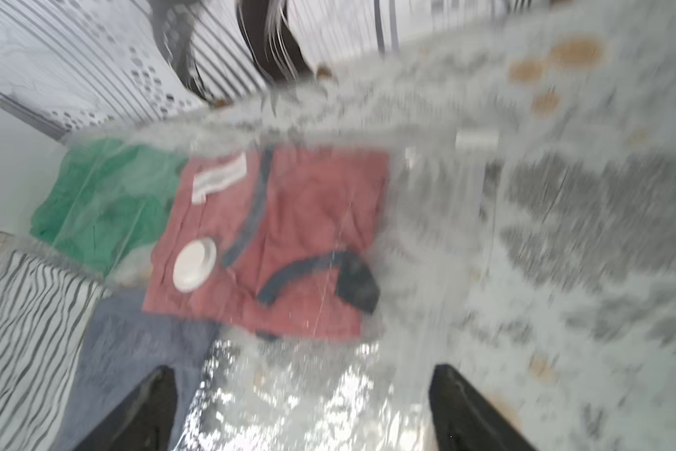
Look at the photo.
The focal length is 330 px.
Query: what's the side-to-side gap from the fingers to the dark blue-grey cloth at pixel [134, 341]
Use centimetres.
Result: 19.9 centimetres left
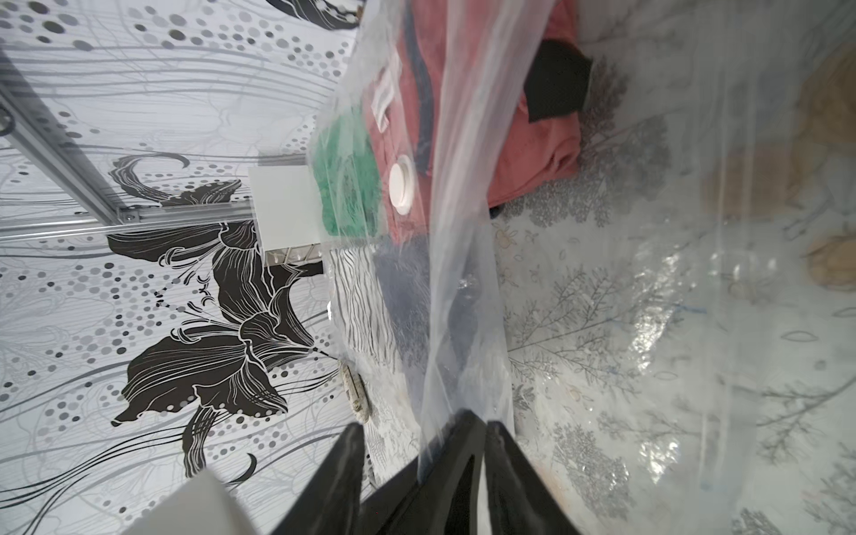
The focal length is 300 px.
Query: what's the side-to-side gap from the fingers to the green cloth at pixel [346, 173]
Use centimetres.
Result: 12.0 centimetres left
